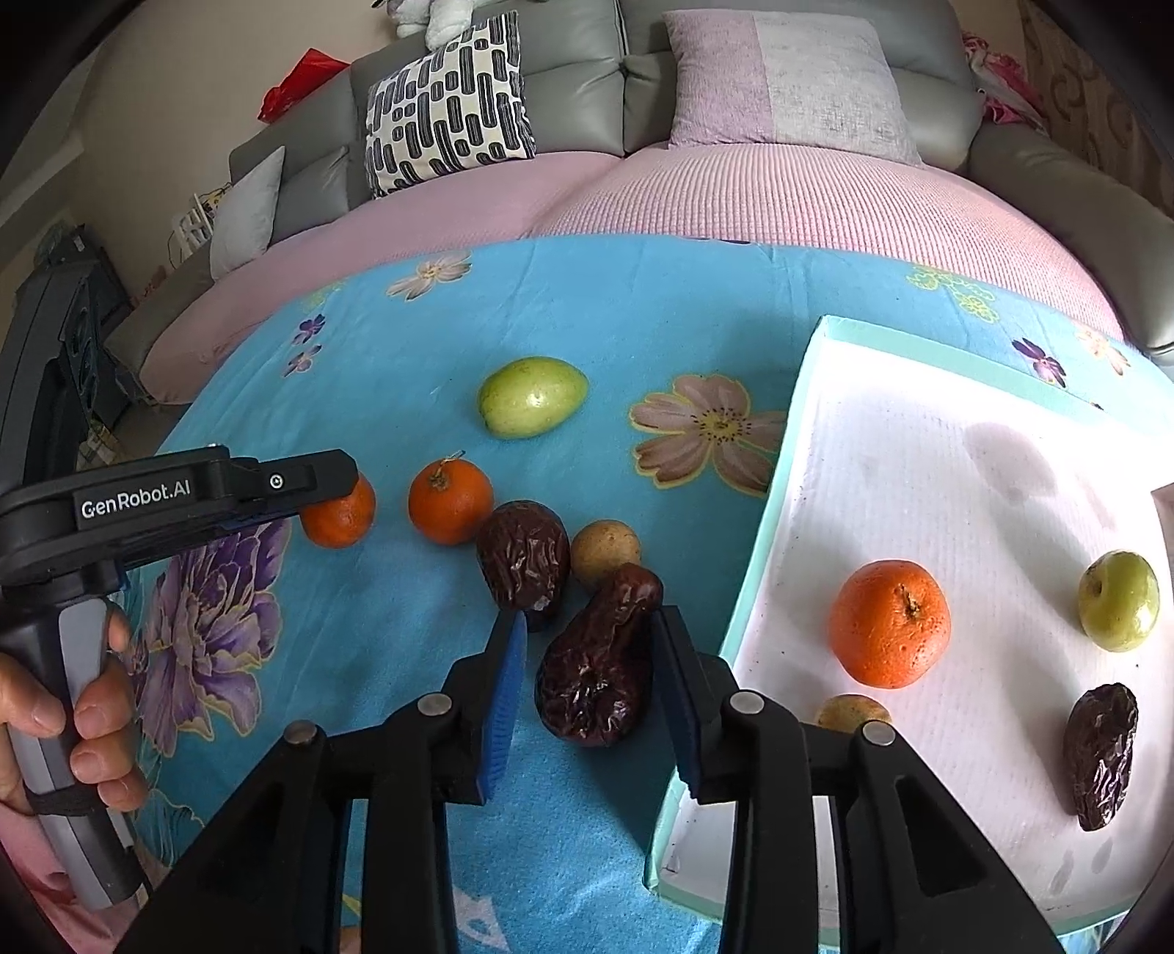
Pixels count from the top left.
Operator: To make space for a caption beside the small brown fruit located at 851,712, away from the wrinkled dark date located at 598,660, should the image be padded on the right or left edge?
Robot: right
Operator: In standard image coordinates, where y grows downward, which of the green fruit located at 532,396 or the wrinkled dark date located at 598,660 has the smaller y value?
Robot: the green fruit
Operator: Once the picture is given a quarter turn to the right, is the wrinkled dark date located at 598,660 positioned lower or higher than the small brown fruit located at 851,712?
Robot: higher
Operator: At a constant speed, which of the green fruit located at 532,396 or the small brown fruit located at 851,712 would the camera reach sooner if heading straight for it?
Robot: the small brown fruit
